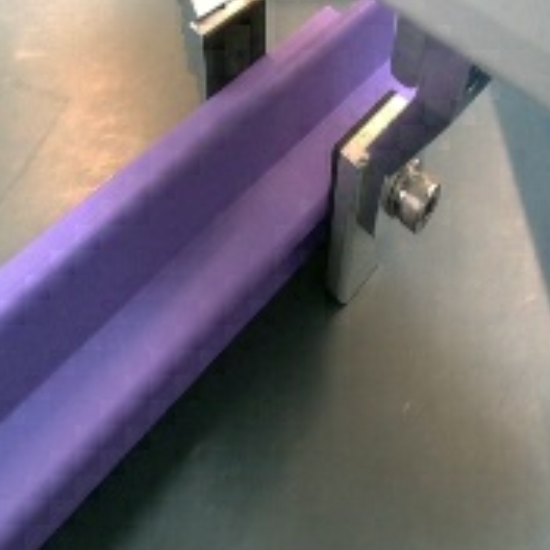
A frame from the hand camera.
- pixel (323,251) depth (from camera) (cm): 14.5
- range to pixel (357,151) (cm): 11.6
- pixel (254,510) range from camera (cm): 11.1
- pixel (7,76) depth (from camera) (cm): 18.4
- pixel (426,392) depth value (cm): 12.5
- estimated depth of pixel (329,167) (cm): 14.8
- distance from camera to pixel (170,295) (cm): 12.4
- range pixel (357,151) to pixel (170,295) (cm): 5.4
